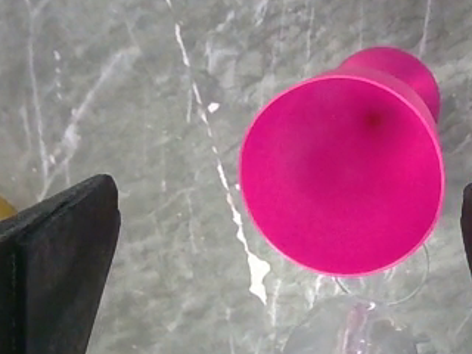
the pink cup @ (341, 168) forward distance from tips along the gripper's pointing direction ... 9 centimetres.
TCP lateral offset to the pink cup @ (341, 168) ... Right by 2 centimetres.
